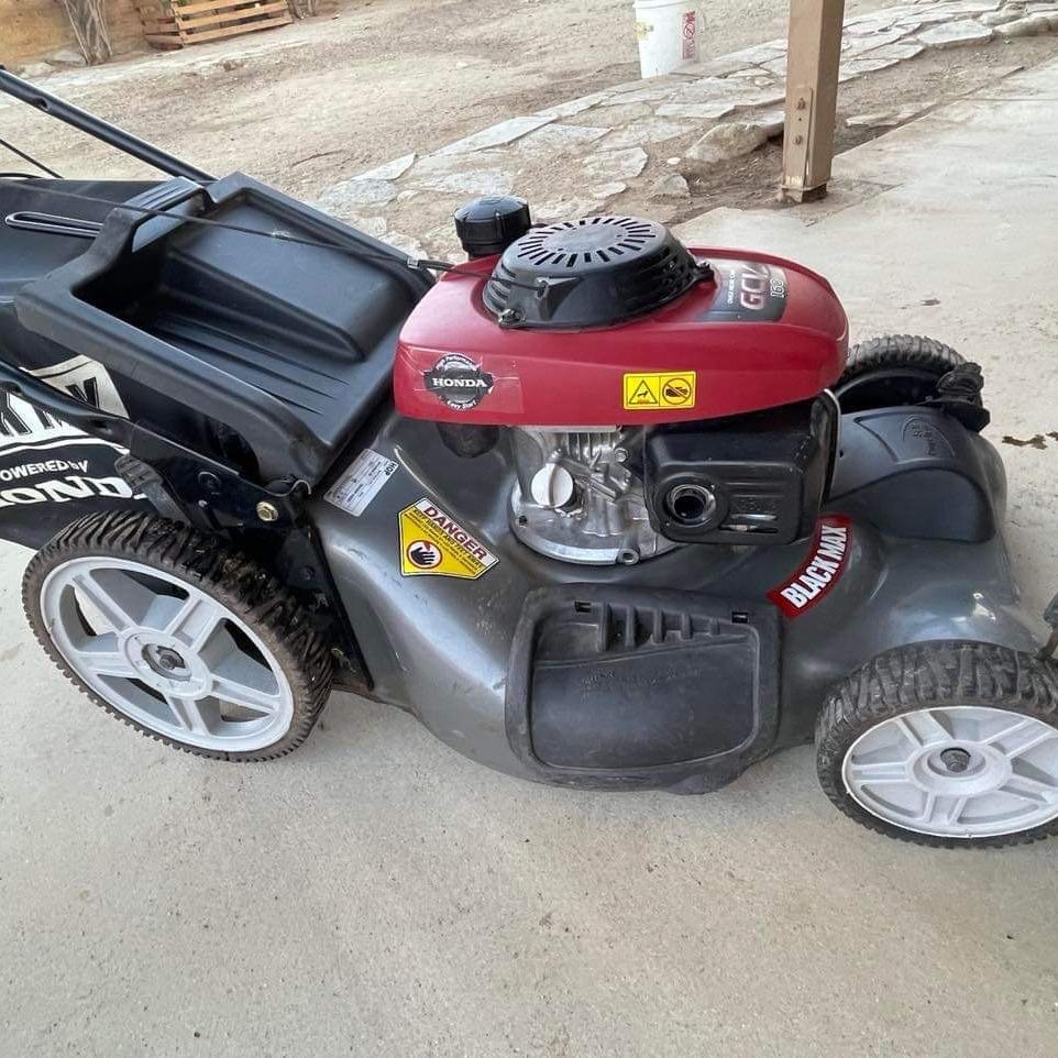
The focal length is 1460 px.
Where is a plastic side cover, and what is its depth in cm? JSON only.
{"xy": [642, 686], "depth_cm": 111.4}
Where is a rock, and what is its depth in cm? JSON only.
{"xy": [496, 134], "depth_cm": 321.7}
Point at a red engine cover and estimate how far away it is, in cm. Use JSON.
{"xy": [628, 361], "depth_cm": 101.6}
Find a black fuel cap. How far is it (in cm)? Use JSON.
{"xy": [492, 223], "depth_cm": 116.1}
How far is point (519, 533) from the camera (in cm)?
119.5
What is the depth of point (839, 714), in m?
1.071
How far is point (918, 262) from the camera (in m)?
2.065
